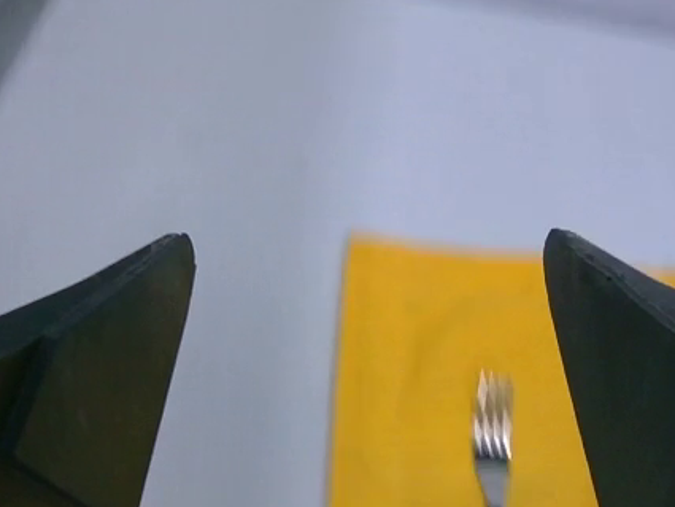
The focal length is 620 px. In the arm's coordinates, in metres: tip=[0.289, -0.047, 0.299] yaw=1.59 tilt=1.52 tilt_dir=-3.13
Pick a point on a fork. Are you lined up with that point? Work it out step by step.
Fork: pixel (493, 407)
Spot straight below the gripper: (292, 484)
Error right in the image ≈ 0.134 m
Error up in the image ≈ 0.053 m
Image right, in the arm's axes = (cos(yaw), sin(yaw)) = (cos(1.59), sin(1.59)) = (-0.019, 1.000)
Image up, in the arm's axes = (-sin(yaw), cos(yaw)) = (-1.000, -0.019)
Move = error right × image right + error up × image up = 0.134 × (-0.019, 1.000) + 0.053 × (-1.000, -0.019) = (-0.056, 0.133) m
New position = tip + move = (0.289, -0.047) + (-0.056, 0.133) = (0.233, 0.086) m
Distance to move = √((-0.056)² + 0.133²) = 0.144 m
Lined up (within 0.02 m)? 0.144 ≥ 0.02, so no
